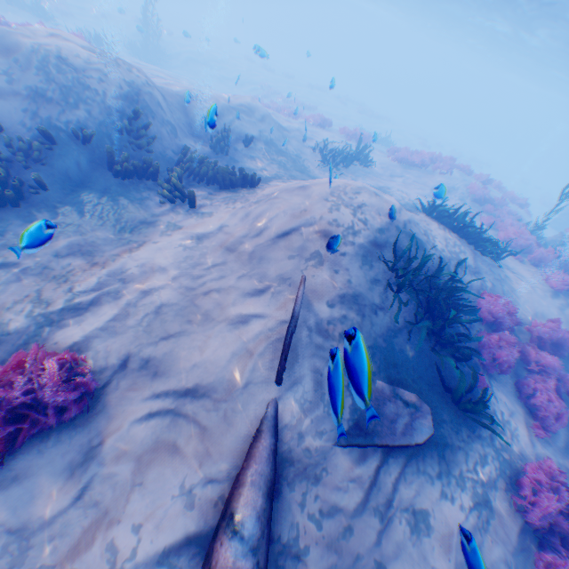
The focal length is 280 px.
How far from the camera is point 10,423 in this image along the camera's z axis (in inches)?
147

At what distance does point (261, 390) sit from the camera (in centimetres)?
449

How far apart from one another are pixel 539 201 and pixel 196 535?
49106 mm

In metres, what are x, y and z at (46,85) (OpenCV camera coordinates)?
(-6.07, -5.07, 7.27)

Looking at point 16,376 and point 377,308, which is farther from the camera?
point 377,308

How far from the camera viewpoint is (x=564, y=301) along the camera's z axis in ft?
34.2

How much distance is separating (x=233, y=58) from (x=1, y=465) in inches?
1796

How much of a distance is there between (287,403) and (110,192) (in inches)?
274

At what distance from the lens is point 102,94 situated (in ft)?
26.1

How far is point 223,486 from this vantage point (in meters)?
3.89

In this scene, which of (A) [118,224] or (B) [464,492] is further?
(A) [118,224]

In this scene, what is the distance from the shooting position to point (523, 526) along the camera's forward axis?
15.9ft

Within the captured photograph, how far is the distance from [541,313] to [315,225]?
342 inches

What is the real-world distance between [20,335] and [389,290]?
22.2 feet

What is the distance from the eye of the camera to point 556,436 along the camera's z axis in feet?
20.8

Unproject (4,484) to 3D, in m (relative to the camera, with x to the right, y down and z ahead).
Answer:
(-3.45, 2.47, 3.51)

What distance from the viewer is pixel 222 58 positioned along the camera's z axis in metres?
33.9

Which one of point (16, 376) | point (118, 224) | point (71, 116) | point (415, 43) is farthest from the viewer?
point (415, 43)

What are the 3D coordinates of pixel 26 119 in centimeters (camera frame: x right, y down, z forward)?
(-640, -408, 705)

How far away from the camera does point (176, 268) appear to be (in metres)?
5.91

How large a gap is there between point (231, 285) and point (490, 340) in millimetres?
6307

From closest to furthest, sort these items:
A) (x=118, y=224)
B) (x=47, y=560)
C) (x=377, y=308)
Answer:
(x=47, y=560), (x=377, y=308), (x=118, y=224)
